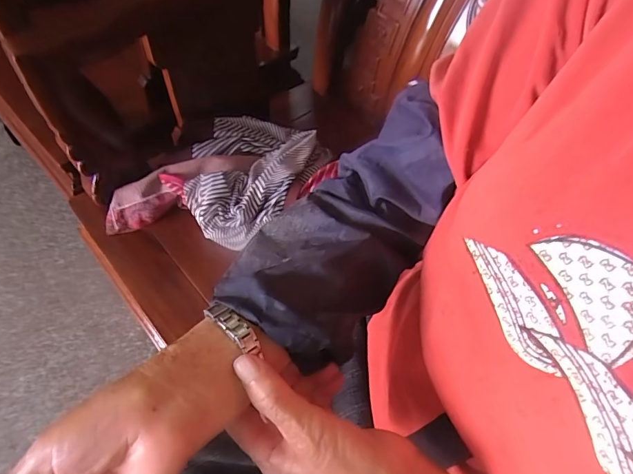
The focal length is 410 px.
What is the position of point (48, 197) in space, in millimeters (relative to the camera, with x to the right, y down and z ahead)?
(-798, -116, 1150)

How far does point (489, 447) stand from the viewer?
229 millimetres

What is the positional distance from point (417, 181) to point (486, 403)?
13.9cm

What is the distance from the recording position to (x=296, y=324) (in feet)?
0.796

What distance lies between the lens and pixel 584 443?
0.181 m

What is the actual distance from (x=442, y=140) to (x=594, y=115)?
0.082m

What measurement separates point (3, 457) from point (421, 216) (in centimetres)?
98.7

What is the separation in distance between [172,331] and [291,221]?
35.1 cm

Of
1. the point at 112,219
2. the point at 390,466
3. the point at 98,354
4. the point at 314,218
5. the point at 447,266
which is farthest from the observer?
the point at 98,354

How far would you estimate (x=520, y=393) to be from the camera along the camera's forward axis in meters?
0.207

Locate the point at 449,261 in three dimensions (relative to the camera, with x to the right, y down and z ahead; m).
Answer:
(0.076, 0.015, 0.243)

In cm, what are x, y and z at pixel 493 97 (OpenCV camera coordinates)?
(9.1, -7.2, 22.8)

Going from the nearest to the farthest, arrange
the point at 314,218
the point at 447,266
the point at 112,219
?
the point at 447,266 → the point at 314,218 → the point at 112,219

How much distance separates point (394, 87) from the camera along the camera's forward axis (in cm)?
74.2

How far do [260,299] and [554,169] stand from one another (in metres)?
0.165

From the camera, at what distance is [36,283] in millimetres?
991

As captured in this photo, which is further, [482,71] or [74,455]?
[482,71]

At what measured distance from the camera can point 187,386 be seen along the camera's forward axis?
0.213 m

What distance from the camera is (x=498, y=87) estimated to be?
0.740 ft

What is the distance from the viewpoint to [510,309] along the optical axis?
0.653ft

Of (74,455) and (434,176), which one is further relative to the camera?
(434,176)

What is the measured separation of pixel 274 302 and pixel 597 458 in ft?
0.552
